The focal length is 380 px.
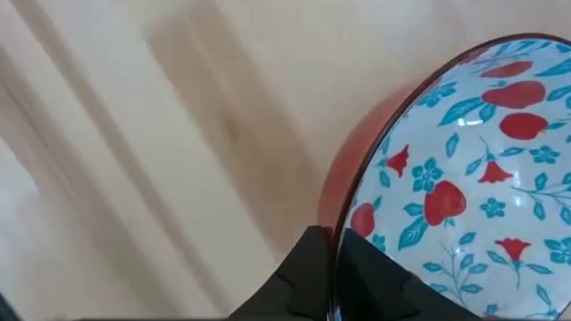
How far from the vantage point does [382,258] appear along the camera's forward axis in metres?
0.082

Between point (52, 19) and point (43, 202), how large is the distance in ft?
0.296

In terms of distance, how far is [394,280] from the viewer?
7.1 centimetres

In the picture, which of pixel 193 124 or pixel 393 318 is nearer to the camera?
pixel 393 318

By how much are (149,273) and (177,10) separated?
0.438 feet

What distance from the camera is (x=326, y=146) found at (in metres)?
0.187

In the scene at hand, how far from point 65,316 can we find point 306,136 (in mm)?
167

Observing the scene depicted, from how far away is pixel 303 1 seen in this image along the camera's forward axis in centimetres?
17.5

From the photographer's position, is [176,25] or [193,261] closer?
[176,25]

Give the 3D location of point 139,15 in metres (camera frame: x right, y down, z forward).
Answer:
(-0.067, -0.067, 0.177)

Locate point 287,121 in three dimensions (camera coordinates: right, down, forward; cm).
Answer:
(0.1, -1.9, 18.5)

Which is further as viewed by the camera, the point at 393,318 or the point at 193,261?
the point at 193,261

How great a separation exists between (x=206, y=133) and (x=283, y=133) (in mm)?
38

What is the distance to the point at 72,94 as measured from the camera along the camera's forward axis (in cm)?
18.4

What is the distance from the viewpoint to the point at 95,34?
7.05 inches

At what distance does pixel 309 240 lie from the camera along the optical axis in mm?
94

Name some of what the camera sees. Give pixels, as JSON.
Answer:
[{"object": "bowl", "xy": [445, 204]}]

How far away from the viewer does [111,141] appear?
188 millimetres
